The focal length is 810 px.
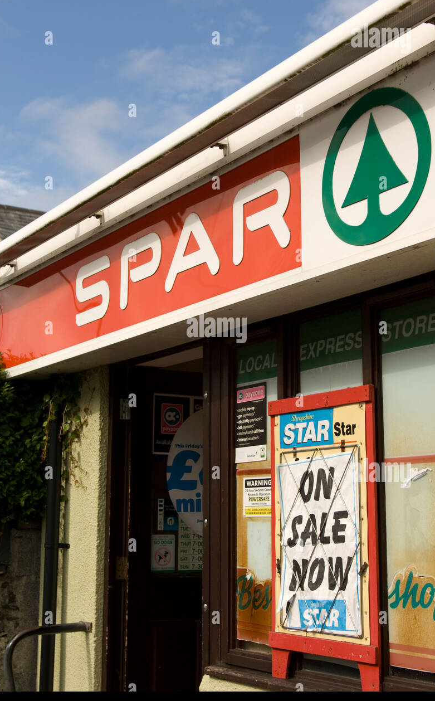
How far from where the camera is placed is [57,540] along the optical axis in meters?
6.27

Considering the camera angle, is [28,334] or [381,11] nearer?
[381,11]

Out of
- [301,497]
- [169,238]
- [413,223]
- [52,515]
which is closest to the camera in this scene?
[413,223]

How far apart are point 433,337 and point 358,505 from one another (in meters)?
0.87

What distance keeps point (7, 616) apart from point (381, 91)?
4820mm

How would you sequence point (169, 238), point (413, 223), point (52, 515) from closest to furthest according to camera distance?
point (413, 223) < point (169, 238) < point (52, 515)

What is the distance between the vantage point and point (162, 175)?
17.3ft

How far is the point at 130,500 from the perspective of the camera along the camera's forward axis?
610 centimetres

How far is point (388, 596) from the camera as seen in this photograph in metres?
3.77

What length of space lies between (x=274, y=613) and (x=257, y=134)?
102 inches

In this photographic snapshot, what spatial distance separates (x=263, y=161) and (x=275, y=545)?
2.10 meters

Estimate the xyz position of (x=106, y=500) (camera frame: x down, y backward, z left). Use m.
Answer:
(1.13, -6.10, 0.84)

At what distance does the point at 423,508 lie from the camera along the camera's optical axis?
3.68 metres

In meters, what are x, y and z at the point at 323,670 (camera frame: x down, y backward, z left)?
(1.60, -4.04, -0.53)

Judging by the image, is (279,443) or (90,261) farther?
(90,261)

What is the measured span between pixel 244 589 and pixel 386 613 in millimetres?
1124

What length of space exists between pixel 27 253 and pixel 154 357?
1692 millimetres

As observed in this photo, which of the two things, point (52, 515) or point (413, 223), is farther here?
point (52, 515)

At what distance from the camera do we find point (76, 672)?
5.95 m

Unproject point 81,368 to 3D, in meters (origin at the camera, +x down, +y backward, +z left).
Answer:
(0.14, -6.41, 1.07)

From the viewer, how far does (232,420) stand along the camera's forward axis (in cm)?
492

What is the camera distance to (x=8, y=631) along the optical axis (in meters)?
6.33

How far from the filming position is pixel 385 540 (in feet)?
12.6
